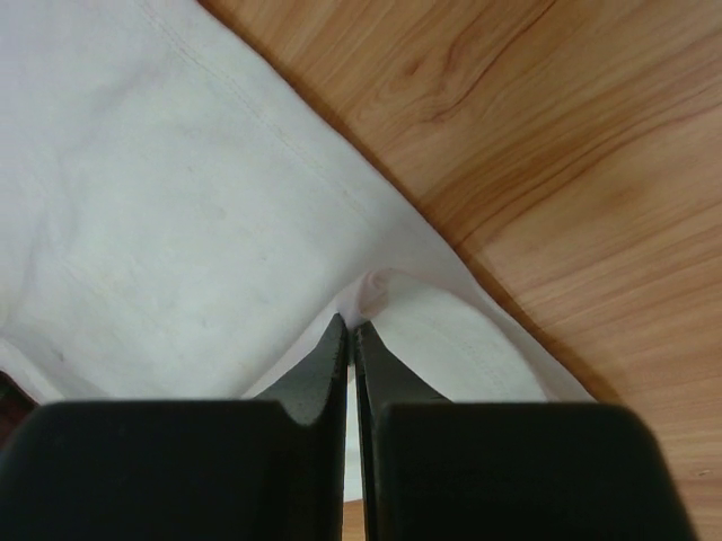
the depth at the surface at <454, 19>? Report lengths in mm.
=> 113 millimeters
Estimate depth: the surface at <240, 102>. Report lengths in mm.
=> 158 millimeters
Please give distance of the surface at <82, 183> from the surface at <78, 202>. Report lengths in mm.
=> 20 millimeters
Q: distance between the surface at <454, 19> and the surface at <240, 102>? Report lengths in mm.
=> 81 millimeters
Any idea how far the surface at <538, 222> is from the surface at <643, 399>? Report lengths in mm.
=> 75 millimeters
